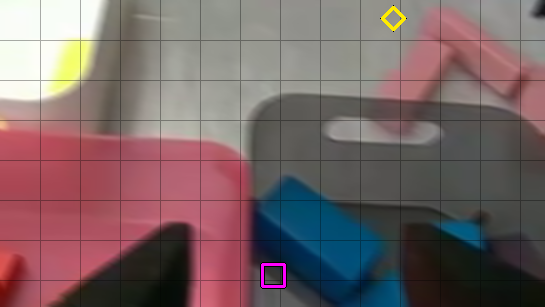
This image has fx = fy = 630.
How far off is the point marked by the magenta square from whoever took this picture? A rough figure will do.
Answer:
roughly 332 mm
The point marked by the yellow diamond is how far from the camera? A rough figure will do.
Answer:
roughly 459 mm
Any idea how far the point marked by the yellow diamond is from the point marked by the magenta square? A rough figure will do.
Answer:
roughly 223 mm
